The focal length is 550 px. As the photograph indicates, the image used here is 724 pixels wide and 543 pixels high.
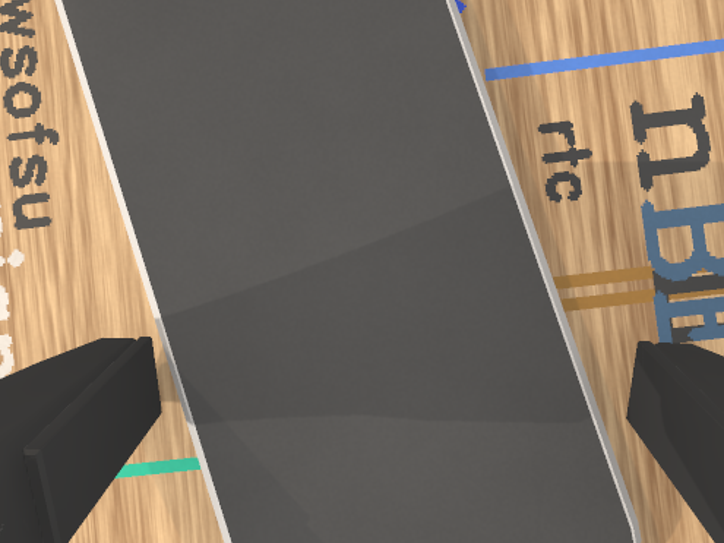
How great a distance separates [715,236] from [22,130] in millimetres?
135

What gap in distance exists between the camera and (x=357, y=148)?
98 millimetres

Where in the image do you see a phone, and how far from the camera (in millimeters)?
[340,262], 98 millimeters

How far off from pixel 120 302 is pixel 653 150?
0.348 ft

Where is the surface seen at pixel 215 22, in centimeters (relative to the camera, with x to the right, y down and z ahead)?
(-2.6, -4.5, 10.0)

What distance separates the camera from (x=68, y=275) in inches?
4.30

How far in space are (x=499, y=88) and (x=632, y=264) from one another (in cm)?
4.2

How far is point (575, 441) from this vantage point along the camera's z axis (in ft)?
0.309

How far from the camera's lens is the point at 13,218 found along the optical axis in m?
0.110

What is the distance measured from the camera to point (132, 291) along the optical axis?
4.26 inches

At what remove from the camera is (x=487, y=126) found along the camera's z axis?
0.096 m

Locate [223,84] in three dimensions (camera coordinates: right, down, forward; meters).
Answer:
(-0.025, -0.034, 0.100)

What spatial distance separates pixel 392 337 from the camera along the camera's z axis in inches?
3.81

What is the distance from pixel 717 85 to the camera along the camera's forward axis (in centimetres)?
10.2
